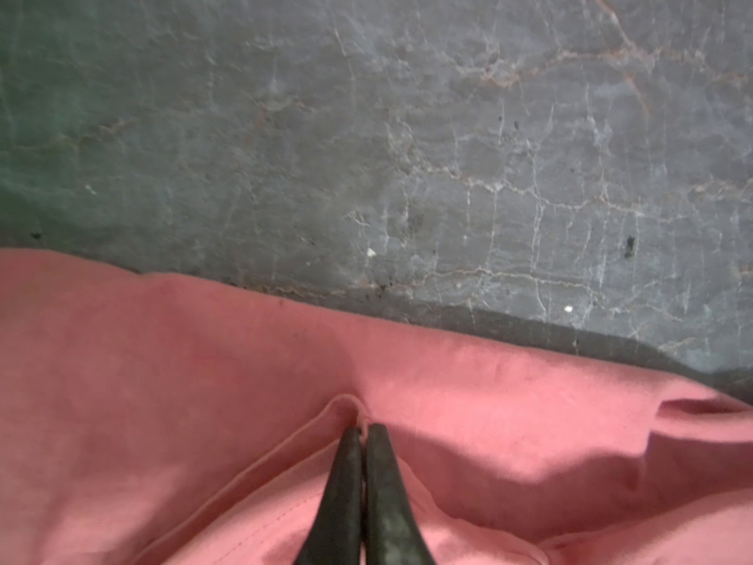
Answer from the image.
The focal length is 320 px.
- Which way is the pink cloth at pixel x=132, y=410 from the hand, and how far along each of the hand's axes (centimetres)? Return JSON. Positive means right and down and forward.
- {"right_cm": -7.1, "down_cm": -0.9, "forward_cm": 0.8}
